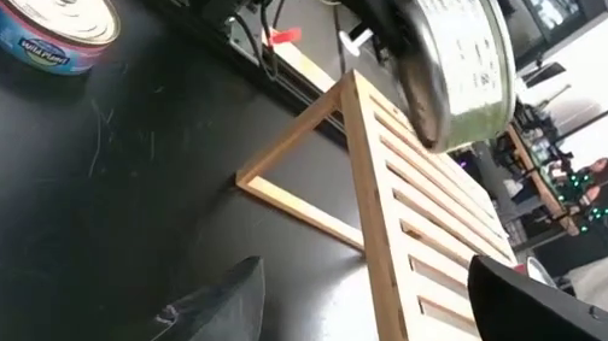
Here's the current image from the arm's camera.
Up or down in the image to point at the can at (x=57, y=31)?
Up.
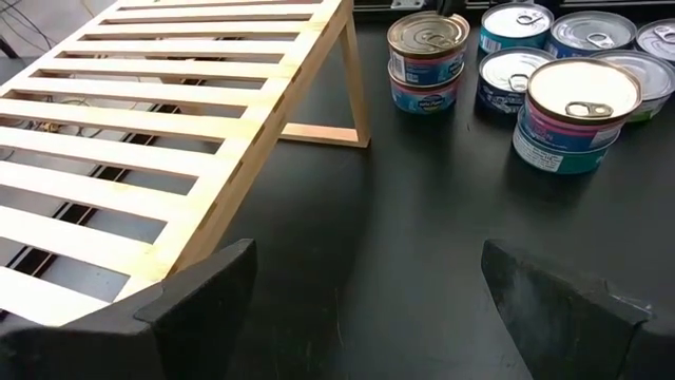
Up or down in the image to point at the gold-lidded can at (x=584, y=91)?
Up.
